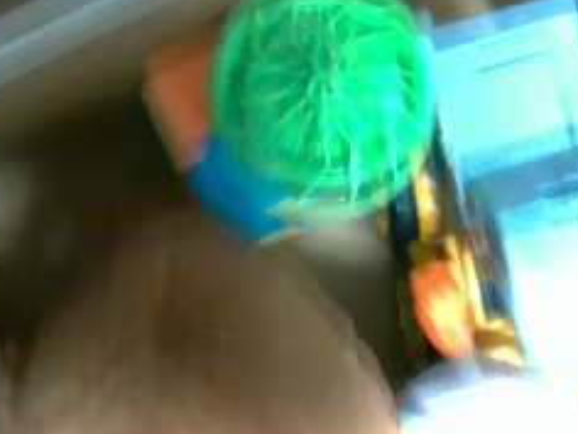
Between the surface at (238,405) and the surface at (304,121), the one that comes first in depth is the surface at (238,405).
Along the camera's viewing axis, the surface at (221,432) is six inches out.
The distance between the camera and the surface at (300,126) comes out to seven inches.
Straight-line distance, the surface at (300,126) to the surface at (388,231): three inches.
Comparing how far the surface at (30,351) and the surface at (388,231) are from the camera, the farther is the surface at (388,231).
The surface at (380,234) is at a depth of ten inches.
